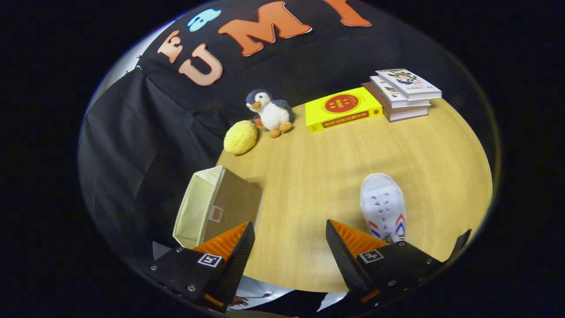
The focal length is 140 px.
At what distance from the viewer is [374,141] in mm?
343

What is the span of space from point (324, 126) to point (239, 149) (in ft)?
1.203

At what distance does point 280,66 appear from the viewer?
570 mm

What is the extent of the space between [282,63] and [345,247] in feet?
2.508

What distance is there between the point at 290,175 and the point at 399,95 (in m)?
0.471

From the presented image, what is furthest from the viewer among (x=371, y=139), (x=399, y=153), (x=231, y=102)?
(x=231, y=102)

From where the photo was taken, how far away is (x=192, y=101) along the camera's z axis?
857 millimetres

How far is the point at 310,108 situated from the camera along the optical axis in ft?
1.755

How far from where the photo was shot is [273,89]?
0.702 m

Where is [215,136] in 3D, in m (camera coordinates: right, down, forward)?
(-0.536, -0.212, 1.061)

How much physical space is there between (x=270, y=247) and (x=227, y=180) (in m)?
0.223

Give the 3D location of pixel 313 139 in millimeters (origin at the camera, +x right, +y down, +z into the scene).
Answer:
(103, -76, 473)

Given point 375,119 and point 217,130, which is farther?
point 217,130

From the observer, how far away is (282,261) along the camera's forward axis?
26.3 cm

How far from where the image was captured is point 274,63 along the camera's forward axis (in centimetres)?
55.8

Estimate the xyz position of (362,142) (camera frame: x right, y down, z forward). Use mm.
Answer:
(225, -56, 364)

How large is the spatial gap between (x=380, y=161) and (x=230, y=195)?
380mm

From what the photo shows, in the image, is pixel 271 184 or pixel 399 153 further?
pixel 271 184

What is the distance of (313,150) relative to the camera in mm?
443

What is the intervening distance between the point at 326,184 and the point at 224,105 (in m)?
0.884

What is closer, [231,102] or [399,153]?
[399,153]

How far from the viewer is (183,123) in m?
0.895

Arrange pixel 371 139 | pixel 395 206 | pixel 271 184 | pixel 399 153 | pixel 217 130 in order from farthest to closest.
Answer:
pixel 217 130 → pixel 271 184 → pixel 371 139 → pixel 399 153 → pixel 395 206
